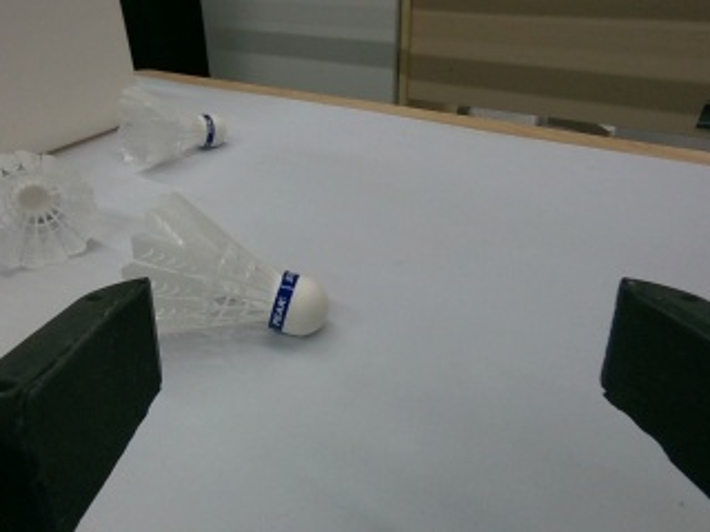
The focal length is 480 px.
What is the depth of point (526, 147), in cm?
38.9
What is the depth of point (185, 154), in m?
0.395
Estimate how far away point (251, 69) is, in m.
1.707
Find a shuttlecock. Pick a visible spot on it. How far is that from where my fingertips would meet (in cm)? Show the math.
Where the fingertips would meet: pixel (374, 293), depth: about 11.2 cm
Shuttlecock: pixel (27, 207), depth: about 25.4 cm
Ahead = object depth - fingertip depth = 25.4 - 11.2 = 14.2 cm
Right of the fingertips: about -17.3 cm
Down from the fingertips: about -3.7 cm
Distance = sqrt(ahead^2 + right^2 + down^2) = sqrt(14.2^2 + (-17.3)^2 + (-3.7)^2) = 22.7 cm
